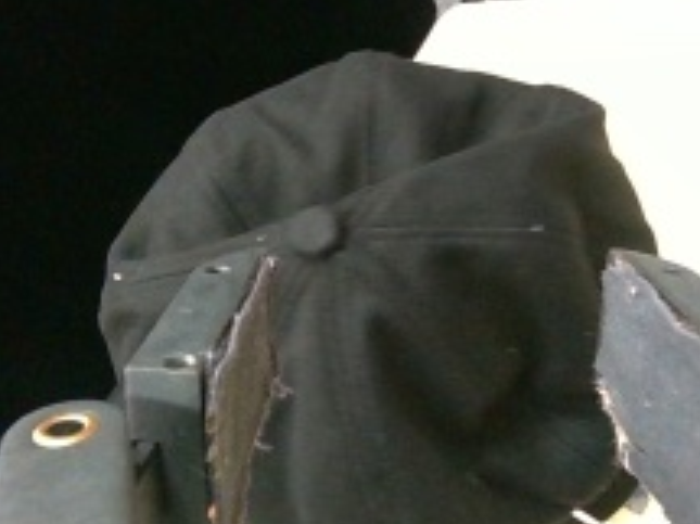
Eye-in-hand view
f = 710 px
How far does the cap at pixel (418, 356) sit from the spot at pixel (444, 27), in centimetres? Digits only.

53

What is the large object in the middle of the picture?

It is a dark baseball-style cap.

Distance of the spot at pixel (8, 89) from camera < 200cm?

Yes.

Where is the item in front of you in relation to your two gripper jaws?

Between and behind the jaws

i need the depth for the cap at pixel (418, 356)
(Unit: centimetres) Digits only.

24

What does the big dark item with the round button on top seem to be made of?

Woven fabric

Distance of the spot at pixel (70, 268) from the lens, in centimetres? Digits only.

122

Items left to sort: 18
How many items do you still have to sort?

There are 18 items left to sort.

